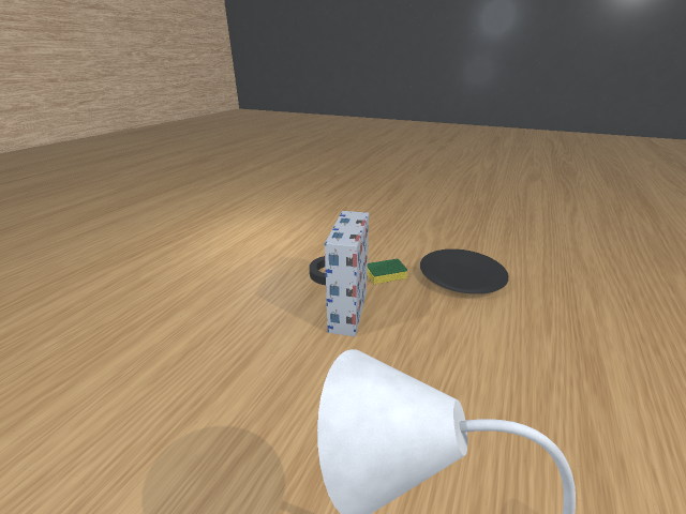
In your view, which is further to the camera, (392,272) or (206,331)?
(392,272)

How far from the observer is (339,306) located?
720 millimetres

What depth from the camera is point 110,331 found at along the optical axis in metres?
0.769

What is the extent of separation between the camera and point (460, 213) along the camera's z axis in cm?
132.3

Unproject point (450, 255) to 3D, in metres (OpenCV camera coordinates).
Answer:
(0.309, -0.005, 1.021)

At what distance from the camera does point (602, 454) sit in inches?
20.85

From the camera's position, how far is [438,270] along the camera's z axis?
971 mm

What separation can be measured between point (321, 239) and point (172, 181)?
94.7cm

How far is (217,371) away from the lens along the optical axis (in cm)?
67.2

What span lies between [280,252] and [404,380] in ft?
2.687

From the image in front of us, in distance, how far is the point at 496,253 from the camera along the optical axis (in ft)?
3.482

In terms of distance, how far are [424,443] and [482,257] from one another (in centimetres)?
81.8

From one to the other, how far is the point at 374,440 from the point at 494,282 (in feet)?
2.442

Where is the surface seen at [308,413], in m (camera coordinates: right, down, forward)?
(-0.058, 0.261, 0.591)

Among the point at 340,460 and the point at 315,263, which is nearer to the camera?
the point at 340,460

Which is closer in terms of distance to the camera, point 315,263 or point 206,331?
point 206,331

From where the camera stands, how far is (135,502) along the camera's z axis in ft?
1.558

